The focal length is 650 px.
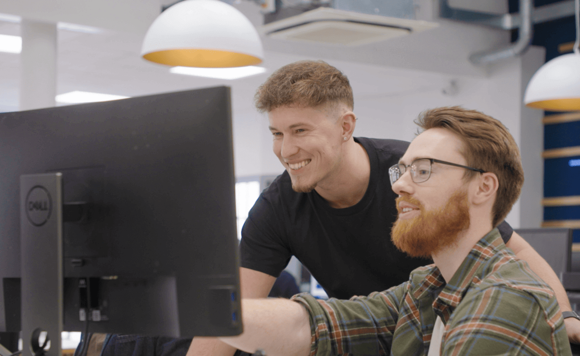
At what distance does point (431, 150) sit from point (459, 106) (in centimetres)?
14

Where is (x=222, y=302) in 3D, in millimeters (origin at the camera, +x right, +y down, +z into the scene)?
(-93, 170, 888)

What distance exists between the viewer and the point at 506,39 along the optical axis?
6.61 m

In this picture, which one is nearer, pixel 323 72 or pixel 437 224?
pixel 437 224

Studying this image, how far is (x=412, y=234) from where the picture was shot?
1.24 metres

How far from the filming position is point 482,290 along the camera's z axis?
1075 mm

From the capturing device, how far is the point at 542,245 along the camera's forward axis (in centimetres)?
308

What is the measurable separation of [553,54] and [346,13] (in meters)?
3.29

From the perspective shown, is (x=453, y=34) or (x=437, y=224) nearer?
(x=437, y=224)

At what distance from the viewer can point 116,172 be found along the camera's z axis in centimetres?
97

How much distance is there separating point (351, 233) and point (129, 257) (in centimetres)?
85

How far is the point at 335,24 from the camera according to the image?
403 centimetres

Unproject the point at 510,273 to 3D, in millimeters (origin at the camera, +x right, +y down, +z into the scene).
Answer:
(375, 162, 1102)

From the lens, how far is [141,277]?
0.95 m

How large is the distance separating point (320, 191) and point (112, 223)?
2.70 feet

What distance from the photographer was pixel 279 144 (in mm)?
1614

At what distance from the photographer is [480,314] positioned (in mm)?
1043

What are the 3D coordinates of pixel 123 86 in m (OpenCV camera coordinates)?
(-1.83, -1.01, 7.11)

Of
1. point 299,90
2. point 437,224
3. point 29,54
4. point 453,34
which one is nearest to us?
point 437,224

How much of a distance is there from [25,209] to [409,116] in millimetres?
6848

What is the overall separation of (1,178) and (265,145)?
7.91 m

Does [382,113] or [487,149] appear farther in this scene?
[382,113]

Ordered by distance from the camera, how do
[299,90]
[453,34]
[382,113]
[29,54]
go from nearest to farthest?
1. [299,90]
2. [29,54]
3. [453,34]
4. [382,113]
